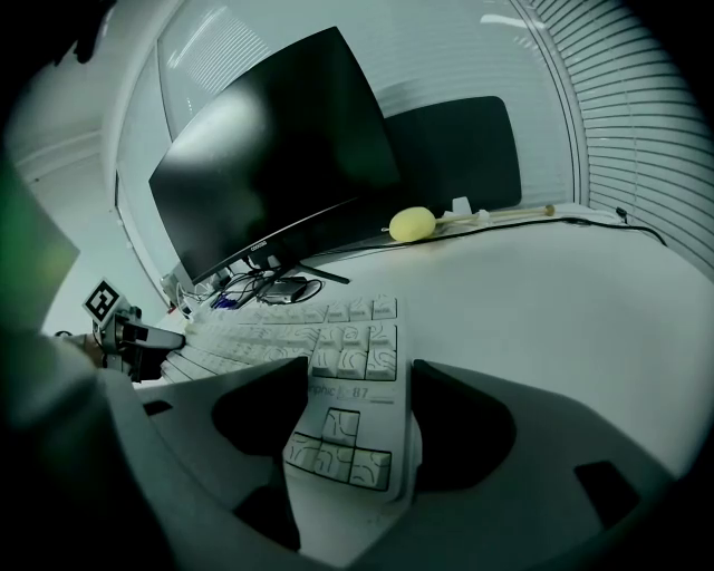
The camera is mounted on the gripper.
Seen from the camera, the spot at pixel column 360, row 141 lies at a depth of 23 cm.
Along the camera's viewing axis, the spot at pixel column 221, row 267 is 35 cm out.
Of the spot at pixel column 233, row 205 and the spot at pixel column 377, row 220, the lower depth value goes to the spot at pixel column 233, row 205.
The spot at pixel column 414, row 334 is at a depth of 16 cm.
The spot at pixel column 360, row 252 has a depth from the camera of 37 cm.
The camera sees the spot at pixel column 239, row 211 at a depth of 29 cm.
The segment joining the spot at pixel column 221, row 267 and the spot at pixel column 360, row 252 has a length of 34 cm.
